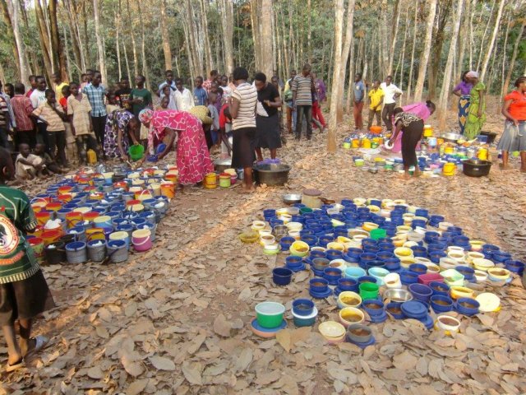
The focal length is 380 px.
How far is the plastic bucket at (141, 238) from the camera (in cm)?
425.8
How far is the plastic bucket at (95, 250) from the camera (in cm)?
398.4
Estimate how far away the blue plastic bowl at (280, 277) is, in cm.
356.6
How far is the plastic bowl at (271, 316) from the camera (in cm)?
288.7
